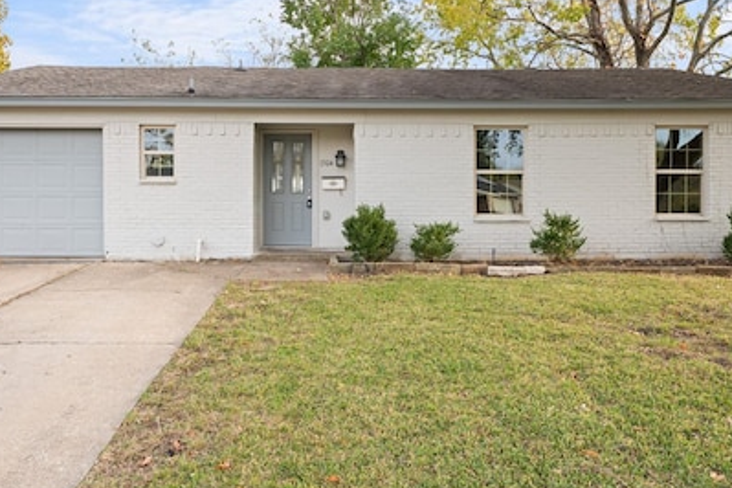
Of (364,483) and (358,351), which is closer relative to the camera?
(364,483)

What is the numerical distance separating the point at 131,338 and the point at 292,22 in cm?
2323

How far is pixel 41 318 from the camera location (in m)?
5.81

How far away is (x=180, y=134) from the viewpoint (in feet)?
31.3

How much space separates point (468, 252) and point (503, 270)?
4.97 feet

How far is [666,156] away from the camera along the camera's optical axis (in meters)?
10.00

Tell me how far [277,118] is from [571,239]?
5474 millimetres

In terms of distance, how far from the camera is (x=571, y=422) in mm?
3362

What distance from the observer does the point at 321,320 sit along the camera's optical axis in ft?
18.6

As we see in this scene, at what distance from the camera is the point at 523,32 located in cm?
2000

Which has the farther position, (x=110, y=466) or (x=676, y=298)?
(x=676, y=298)

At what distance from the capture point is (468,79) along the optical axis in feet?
35.8

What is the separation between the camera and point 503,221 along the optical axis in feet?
32.6

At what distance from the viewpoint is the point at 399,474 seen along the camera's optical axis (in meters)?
2.80

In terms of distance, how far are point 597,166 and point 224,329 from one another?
745cm

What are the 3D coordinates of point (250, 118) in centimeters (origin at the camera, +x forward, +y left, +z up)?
(960, 204, 222)

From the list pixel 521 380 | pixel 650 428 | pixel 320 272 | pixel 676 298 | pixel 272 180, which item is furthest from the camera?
pixel 272 180

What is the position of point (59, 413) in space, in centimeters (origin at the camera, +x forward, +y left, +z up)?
(358, 199, -110)

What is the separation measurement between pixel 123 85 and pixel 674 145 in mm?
10101

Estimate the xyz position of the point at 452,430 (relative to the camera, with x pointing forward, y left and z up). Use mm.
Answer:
(3264, -501, -1084)

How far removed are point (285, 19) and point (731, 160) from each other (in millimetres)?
20923

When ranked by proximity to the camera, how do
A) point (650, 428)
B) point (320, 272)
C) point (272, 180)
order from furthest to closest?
1. point (272, 180)
2. point (320, 272)
3. point (650, 428)
